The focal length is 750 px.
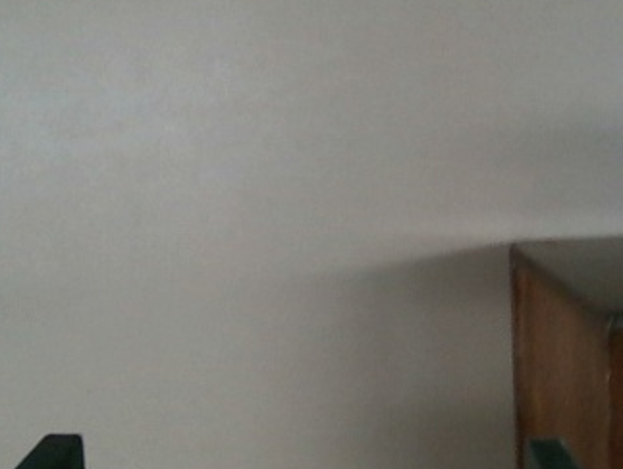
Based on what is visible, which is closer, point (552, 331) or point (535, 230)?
point (552, 331)

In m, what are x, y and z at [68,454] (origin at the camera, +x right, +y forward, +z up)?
(-0.046, 0.147, -0.042)

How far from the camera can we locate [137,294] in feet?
1.81

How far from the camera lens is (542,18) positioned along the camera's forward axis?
50.7 centimetres

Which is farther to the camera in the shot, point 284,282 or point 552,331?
point 284,282

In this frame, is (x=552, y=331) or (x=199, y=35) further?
(x=199, y=35)

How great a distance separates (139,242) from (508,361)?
28.0 cm

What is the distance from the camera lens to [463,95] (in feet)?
1.70

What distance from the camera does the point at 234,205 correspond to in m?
0.54

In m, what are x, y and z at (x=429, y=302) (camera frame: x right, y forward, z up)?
(0.085, 0.538, -0.048)

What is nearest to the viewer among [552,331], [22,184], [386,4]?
[552,331]

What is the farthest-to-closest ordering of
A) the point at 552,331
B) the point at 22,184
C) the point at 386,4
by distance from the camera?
the point at 22,184 → the point at 386,4 → the point at 552,331

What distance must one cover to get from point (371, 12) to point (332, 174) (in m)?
0.12

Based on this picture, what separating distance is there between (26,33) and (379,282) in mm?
307

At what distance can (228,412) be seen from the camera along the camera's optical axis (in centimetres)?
56.0

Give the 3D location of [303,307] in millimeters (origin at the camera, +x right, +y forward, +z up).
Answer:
(-5, 545, -52)

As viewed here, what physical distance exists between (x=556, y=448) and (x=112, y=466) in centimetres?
48.8

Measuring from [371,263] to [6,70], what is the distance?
0.965ft

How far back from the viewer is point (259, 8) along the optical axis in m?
0.52

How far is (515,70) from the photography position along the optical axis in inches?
20.19

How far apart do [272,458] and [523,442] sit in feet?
0.60

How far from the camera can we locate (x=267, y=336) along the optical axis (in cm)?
55.0

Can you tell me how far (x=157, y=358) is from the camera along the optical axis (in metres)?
0.56
